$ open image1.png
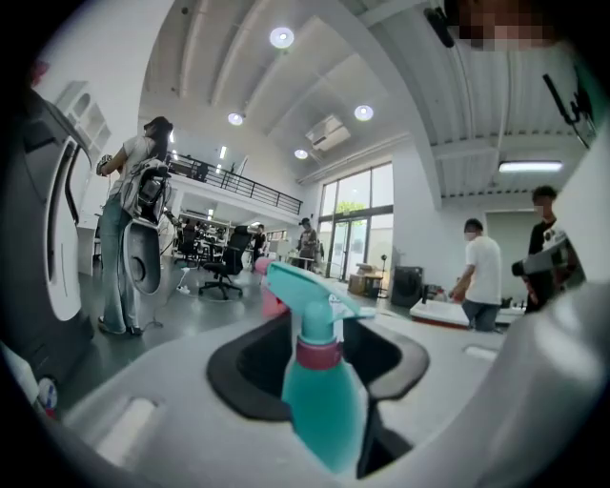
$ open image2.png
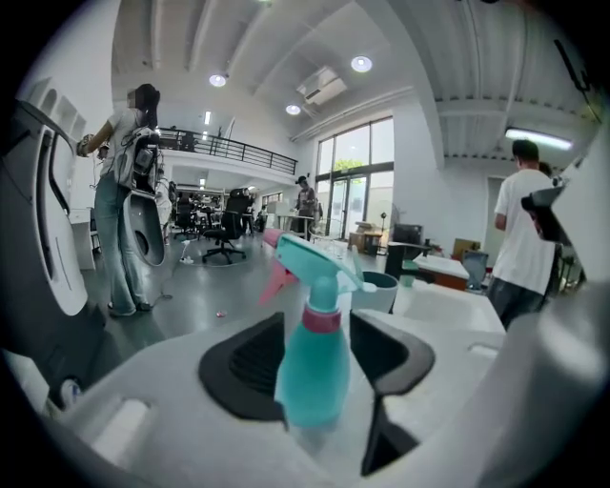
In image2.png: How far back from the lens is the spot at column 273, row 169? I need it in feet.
Roughly 17.5 feet
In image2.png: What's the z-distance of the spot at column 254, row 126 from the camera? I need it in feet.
Roughly 15.1 feet
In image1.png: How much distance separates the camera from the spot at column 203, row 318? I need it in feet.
Roughly 3.5 feet
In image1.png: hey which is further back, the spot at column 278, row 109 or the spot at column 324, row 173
The spot at column 324, row 173
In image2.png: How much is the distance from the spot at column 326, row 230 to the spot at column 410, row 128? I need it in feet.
Roughly 13.6 feet
